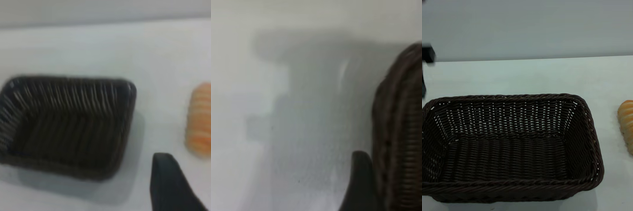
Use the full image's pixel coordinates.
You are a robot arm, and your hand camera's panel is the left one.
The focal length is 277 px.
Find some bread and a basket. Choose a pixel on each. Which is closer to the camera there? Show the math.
Bread: pixel (206, 123), depth ≈ 47.4 cm
Basket: pixel (58, 123), depth ≈ 61.3 cm
Depths: 47.4 < 61.3
Closer to the camera: bread
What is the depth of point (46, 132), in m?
0.61
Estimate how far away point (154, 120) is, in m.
0.56
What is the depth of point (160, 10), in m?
0.72
